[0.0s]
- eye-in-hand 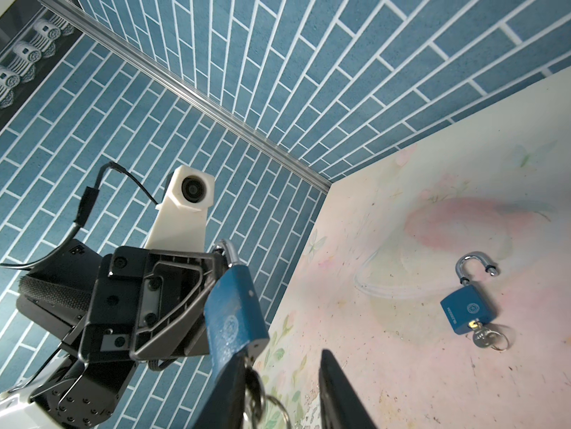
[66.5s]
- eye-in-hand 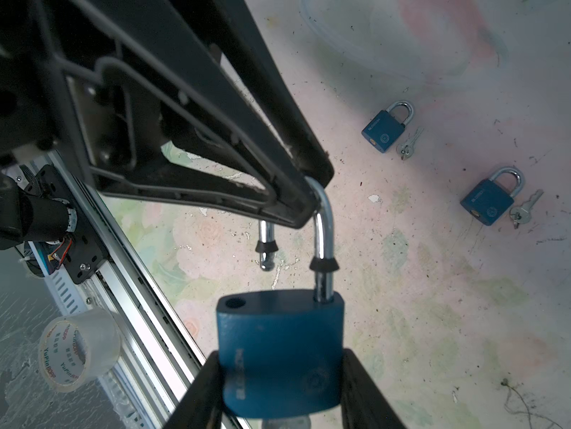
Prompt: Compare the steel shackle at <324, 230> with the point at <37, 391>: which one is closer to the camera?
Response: steel shackle at <324, 230>

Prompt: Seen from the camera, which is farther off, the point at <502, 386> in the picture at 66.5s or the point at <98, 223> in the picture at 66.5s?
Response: point at <98, 223> in the picture at 66.5s

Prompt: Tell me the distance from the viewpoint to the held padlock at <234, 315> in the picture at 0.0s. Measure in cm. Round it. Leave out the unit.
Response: 9

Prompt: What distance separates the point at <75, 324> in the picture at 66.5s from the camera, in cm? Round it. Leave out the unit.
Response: 32

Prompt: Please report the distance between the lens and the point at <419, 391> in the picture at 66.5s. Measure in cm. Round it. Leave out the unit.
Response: 28

